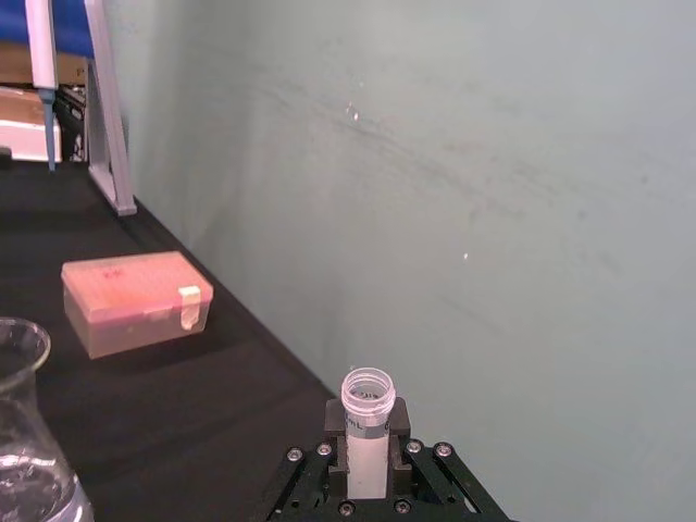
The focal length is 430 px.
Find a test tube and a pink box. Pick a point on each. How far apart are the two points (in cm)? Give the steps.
Test tube: at (368, 394), depth ~ 14.8 cm
Pink box: at (128, 301), depth ~ 38.2 cm
Gap across the image ~ 20.3 cm
Depth gap = 38.2 - 14.8 = 23.4 cm
Distance = sqrt(gap across the image**2 + depth gap**2) = sqrt(20.3**2 + 23.4**2) = 31.0 cm
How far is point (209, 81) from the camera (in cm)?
110.2
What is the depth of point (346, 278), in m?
0.886
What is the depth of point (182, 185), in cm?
128.6
